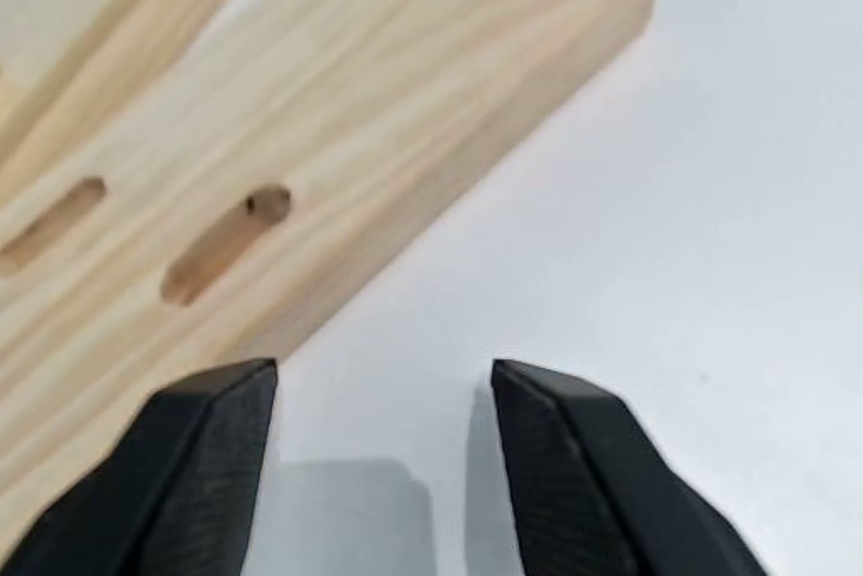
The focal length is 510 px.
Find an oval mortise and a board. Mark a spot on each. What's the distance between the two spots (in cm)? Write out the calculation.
Oval mortise: pixel (198, 267), depth: about 10.9 cm
Board: pixel (205, 232), depth: about 10.7 cm
Gap in the image plane: about 0.7 cm
Depth gap = 10.9 - 10.7 = 0.2 cm
Total distance = sqrt(gap in the image plane^2 + depth gap^2) = sqrt(0.7^2 + 0.2^2) = 0.7 cm
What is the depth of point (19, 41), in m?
0.144
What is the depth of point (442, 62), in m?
0.109
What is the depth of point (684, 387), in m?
0.095
